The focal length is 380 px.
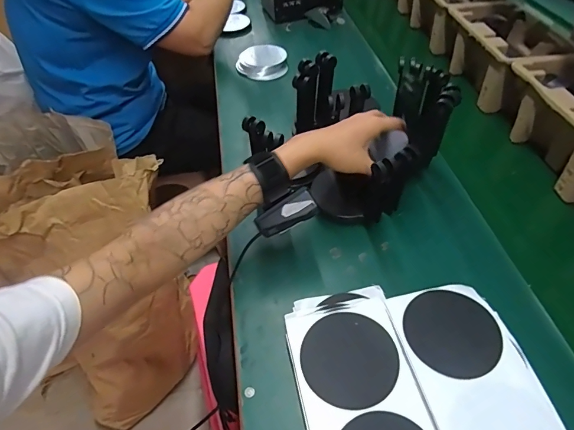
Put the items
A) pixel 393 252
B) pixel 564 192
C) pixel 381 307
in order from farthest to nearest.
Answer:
pixel 564 192, pixel 393 252, pixel 381 307

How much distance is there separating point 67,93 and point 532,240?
93.1 centimetres

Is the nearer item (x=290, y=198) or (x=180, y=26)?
(x=290, y=198)

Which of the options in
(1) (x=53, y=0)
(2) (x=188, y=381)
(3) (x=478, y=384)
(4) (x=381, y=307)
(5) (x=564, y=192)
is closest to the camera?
(3) (x=478, y=384)

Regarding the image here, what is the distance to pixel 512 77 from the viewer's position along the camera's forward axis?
2.054 ft

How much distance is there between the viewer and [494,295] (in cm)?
49.8

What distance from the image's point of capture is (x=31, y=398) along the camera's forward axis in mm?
1008

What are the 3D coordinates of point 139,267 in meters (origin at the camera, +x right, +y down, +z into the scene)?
(-0.141, 0.050, 0.367)

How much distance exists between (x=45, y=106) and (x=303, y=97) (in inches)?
24.24

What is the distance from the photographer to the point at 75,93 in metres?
0.83

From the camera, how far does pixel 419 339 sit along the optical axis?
1.292 feet

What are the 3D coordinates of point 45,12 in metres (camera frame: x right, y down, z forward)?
(-0.450, -0.378, 0.716)

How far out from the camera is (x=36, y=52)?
0.77m

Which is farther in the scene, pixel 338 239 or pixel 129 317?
pixel 129 317

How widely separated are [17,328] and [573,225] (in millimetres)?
664

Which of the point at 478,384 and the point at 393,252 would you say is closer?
the point at 478,384

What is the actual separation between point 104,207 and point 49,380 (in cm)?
70.4

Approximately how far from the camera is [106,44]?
0.82 metres

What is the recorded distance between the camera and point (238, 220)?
1.405ft

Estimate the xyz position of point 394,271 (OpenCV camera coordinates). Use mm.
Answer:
(136, 71, 484)

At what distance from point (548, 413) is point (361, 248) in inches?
9.74

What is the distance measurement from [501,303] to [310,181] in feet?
0.98

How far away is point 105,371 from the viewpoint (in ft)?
3.07
